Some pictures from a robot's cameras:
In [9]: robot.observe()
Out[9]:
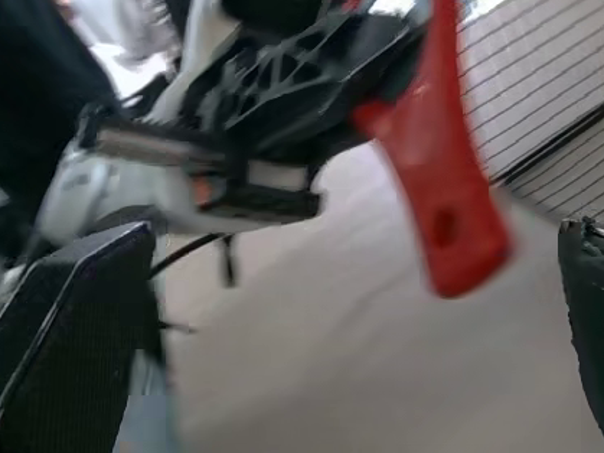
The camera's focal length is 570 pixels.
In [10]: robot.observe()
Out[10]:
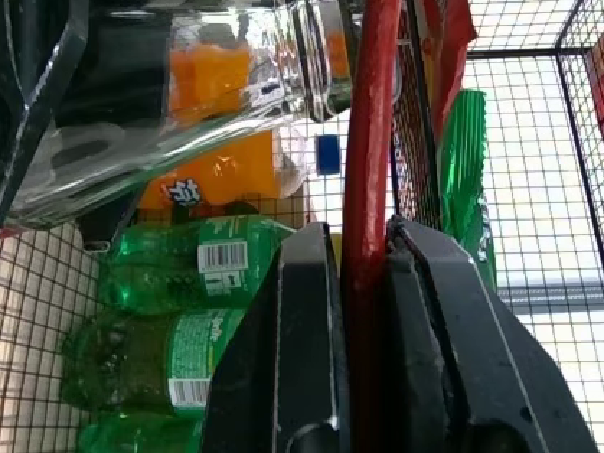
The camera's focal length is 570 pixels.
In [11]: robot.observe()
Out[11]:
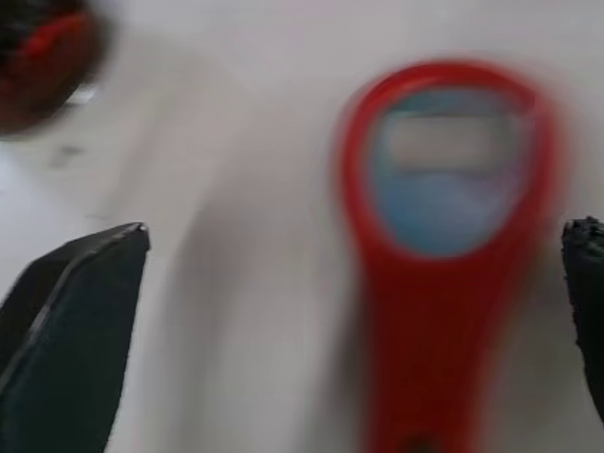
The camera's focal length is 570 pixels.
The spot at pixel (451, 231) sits 10.5 cm from the camera.
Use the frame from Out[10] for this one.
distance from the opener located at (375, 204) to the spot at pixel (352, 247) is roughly 0.7 cm
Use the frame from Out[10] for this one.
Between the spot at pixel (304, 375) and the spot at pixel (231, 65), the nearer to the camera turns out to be the spot at pixel (304, 375).
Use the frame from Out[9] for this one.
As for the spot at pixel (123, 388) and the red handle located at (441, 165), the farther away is the red handle located at (441, 165).
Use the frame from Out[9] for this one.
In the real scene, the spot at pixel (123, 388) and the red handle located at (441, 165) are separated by 6.8 cm, point to point.
